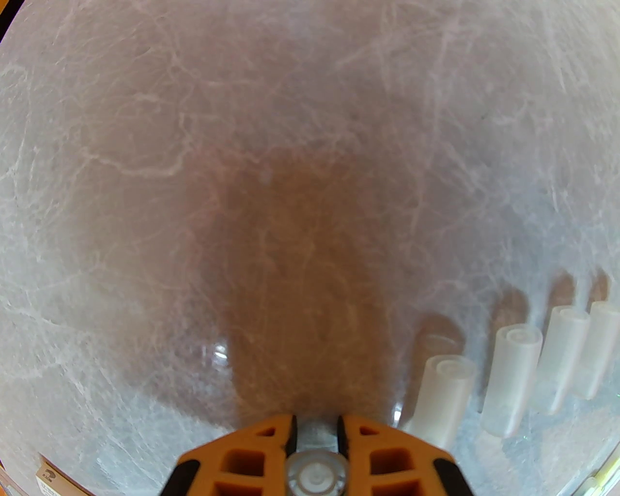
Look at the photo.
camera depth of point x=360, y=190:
77mm
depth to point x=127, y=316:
86mm
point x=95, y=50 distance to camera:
67mm
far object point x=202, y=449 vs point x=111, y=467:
point x=111, y=467
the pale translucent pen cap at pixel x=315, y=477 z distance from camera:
63mm
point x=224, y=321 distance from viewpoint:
85mm
